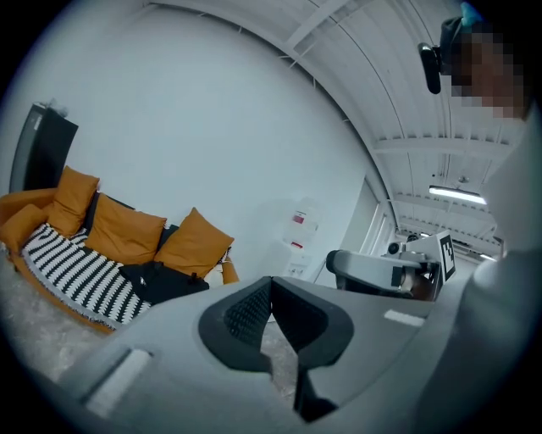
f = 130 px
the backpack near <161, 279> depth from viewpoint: 51.2cm
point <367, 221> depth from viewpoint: 275.4cm
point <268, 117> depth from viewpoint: 101.5cm
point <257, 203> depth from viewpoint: 113.5cm
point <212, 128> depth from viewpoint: 83.6cm
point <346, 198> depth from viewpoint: 177.2cm
